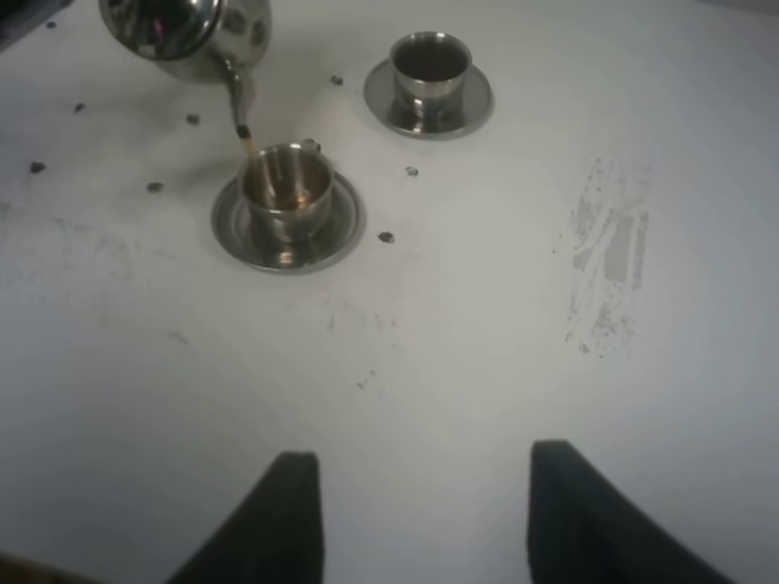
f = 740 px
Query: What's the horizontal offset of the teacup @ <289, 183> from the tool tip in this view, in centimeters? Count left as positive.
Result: 5.8
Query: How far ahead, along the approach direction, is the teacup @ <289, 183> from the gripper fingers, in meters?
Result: 0.370
